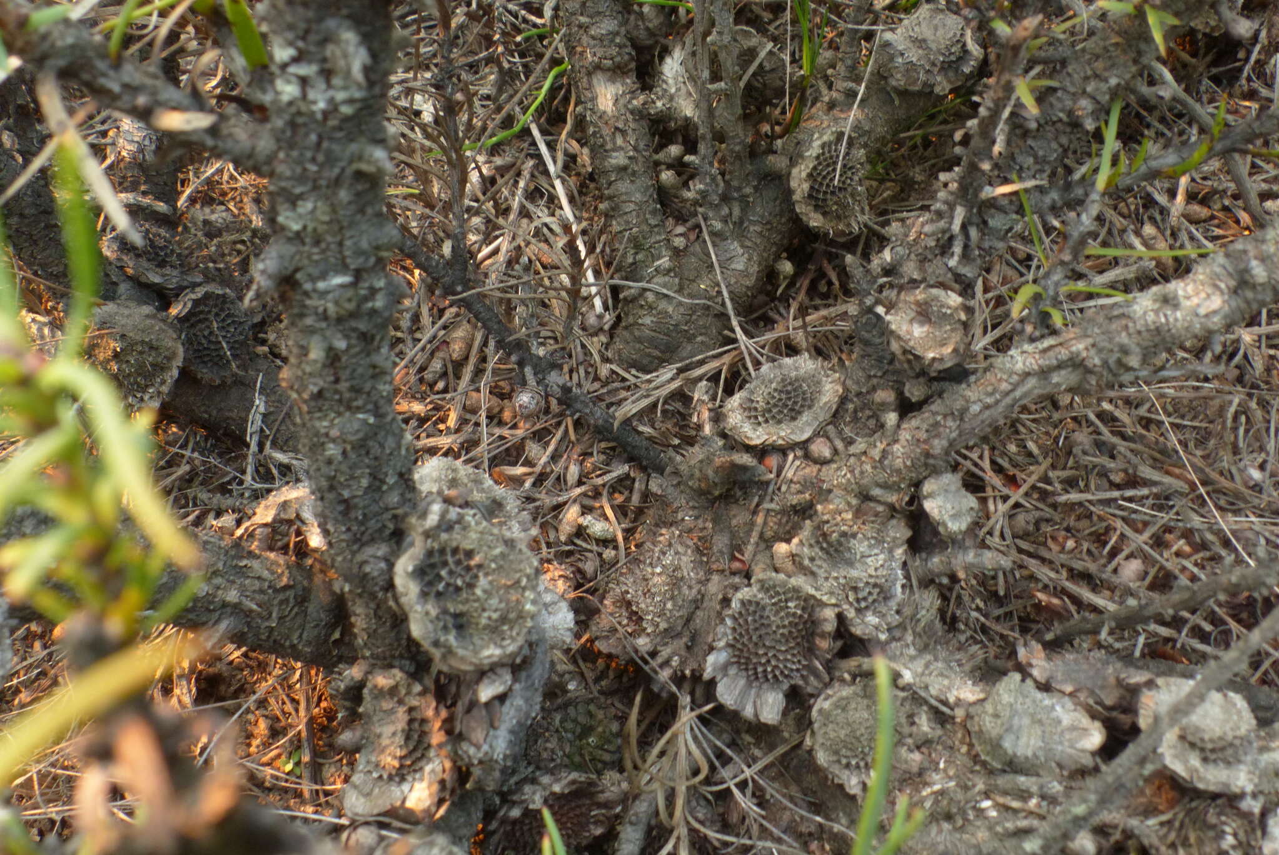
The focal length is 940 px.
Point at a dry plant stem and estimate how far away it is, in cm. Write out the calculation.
Position in the image: (539, 365)
Endpoints: (403, 245), (661, 472)
Size in pixels = √((661 - 403)² + (472 - 245)²) = 344 px
Real size ≈ 7.0 cm
Depth = focal length · real size / size in pixels = 940 · 7.0 / 344 = 19.1 cm
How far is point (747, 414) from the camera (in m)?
0.18
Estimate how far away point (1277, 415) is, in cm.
17.9
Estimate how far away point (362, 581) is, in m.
0.14
